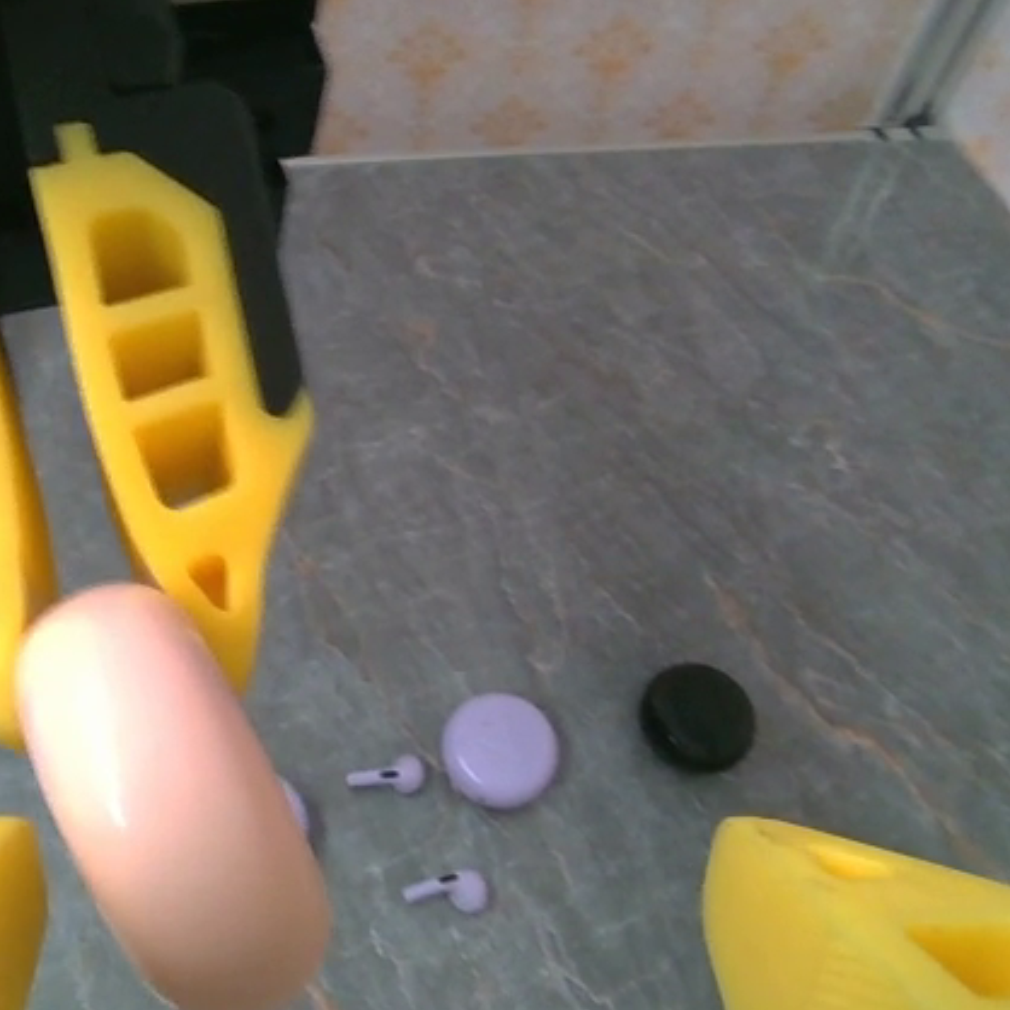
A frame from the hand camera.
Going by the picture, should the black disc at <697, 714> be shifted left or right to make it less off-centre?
left
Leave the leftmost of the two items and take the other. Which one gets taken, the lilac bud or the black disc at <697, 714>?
the black disc
